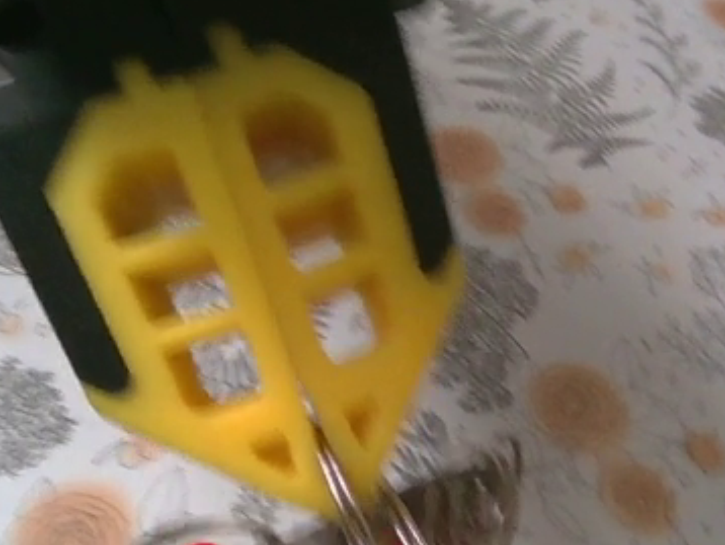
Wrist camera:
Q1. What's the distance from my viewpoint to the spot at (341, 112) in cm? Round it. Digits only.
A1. 10

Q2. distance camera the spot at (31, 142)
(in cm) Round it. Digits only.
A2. 9

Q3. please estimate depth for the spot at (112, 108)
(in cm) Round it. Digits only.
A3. 9

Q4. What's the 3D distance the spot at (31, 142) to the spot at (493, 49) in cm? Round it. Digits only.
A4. 40

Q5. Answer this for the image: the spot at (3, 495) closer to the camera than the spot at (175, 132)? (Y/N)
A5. N

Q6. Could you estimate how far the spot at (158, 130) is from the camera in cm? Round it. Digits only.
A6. 9

